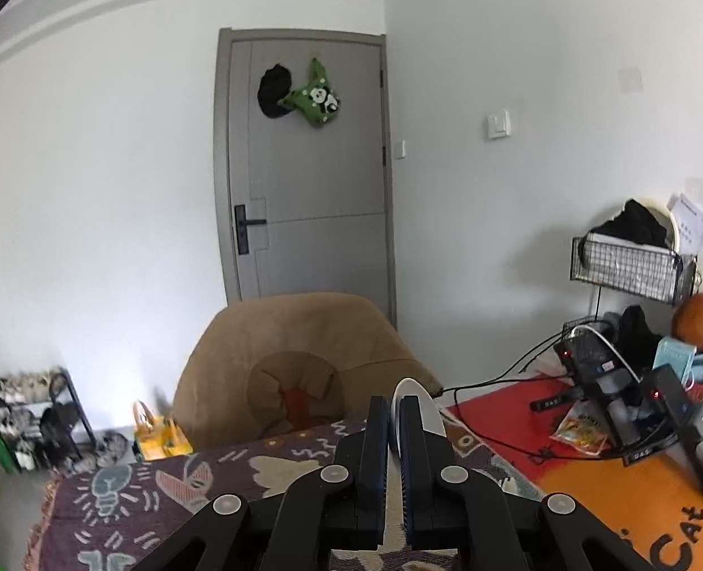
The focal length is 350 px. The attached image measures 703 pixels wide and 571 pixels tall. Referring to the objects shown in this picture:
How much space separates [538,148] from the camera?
820mm

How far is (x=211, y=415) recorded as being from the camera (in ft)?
2.115

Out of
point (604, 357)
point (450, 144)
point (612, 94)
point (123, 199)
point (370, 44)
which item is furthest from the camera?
point (370, 44)

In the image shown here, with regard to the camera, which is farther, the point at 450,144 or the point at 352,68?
the point at 352,68

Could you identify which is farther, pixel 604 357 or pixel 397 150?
pixel 397 150

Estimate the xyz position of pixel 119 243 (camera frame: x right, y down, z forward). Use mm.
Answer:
(-1104, -223, 1365)

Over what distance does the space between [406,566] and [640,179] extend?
83.5 centimetres

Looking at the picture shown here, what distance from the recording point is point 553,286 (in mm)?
846

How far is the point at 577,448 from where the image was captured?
0.387m

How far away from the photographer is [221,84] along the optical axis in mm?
1365

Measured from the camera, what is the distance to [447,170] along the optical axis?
1262 millimetres

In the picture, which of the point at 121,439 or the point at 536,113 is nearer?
the point at 536,113

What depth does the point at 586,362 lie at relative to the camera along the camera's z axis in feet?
1.406

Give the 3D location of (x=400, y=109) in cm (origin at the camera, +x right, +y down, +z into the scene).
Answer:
(22.0, -87.3, 154.0)

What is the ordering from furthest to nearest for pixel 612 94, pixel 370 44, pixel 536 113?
pixel 370 44, pixel 536 113, pixel 612 94

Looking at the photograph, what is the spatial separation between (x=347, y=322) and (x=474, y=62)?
40.00 inches

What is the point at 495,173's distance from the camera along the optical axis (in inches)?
39.95

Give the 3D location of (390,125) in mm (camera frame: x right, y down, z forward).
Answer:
(182, -839, 1668)

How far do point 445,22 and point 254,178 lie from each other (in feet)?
3.588

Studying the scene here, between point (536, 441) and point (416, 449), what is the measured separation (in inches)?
18.64

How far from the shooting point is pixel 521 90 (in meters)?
0.826

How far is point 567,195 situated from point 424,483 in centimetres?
91.5

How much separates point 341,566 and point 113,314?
163.5cm
